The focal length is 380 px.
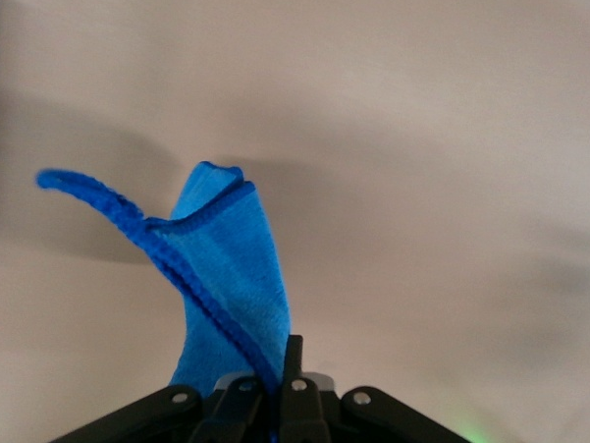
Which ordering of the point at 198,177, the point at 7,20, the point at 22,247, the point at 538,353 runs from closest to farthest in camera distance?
1. the point at 198,177
2. the point at 7,20
3. the point at 22,247
4. the point at 538,353

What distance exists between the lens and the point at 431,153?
486mm

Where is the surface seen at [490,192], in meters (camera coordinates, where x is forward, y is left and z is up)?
(0.540, -0.282, 0.043)

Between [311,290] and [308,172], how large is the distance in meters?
0.17

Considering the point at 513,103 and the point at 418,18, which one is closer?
the point at 418,18

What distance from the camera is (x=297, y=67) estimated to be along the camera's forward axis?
39.9 cm

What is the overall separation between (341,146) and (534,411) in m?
0.81

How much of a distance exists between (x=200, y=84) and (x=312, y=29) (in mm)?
127

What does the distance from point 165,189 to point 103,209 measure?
156mm

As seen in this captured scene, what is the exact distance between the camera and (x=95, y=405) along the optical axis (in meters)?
0.49

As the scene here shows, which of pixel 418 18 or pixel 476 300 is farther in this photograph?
pixel 476 300

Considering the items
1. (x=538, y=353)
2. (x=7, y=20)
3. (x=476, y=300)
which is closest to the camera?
(x=7, y=20)

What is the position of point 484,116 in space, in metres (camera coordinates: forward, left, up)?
(0.487, -0.246, 0.137)

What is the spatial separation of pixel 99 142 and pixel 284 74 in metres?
0.20

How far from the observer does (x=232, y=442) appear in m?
0.09

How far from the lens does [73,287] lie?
42.1 cm

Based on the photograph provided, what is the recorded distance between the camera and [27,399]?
1.504 feet

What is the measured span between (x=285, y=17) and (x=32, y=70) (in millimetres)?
233

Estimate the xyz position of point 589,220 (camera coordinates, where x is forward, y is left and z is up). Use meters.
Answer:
(0.629, -0.502, 0.002)

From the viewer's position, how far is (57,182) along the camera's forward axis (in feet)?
1.19

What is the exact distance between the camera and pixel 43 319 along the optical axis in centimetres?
42.6

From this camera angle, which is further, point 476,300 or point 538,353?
point 538,353

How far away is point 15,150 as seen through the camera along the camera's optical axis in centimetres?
35.7
